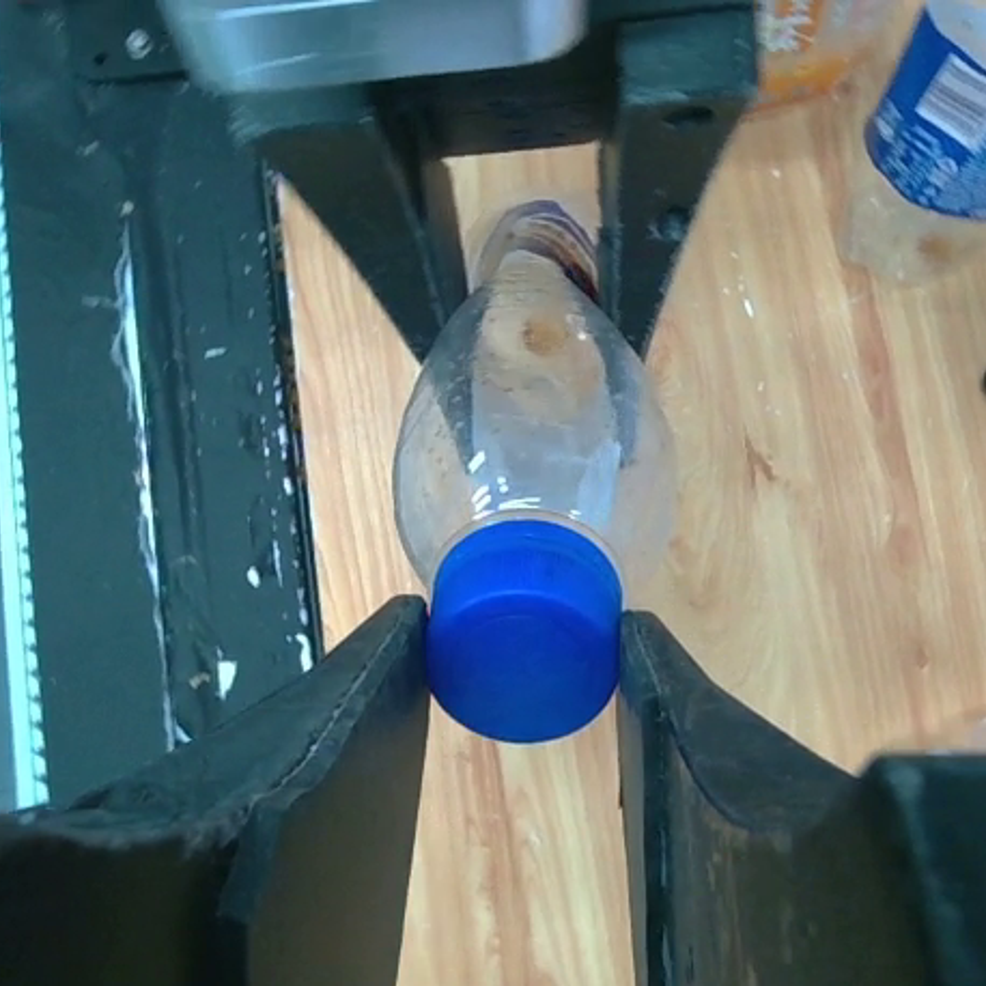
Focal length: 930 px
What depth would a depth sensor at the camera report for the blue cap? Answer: About 5.2 inches.
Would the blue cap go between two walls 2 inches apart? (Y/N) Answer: Y.
